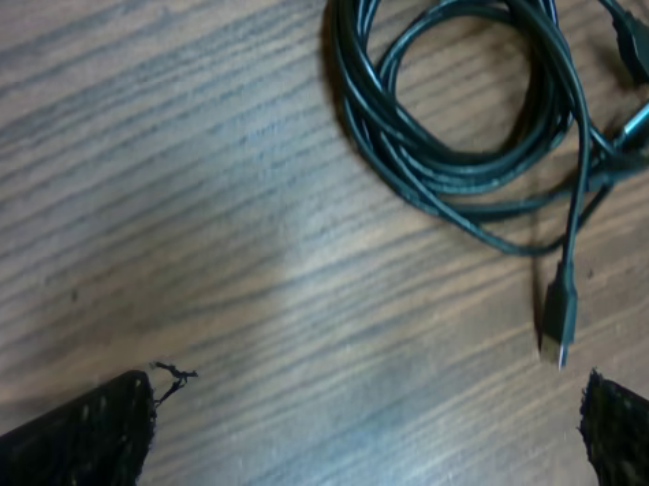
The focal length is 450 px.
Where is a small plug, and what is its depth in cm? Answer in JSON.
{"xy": [559, 307], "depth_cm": 19.5}
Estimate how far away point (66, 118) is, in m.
0.15
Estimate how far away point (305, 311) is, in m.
0.18
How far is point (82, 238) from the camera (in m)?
0.15
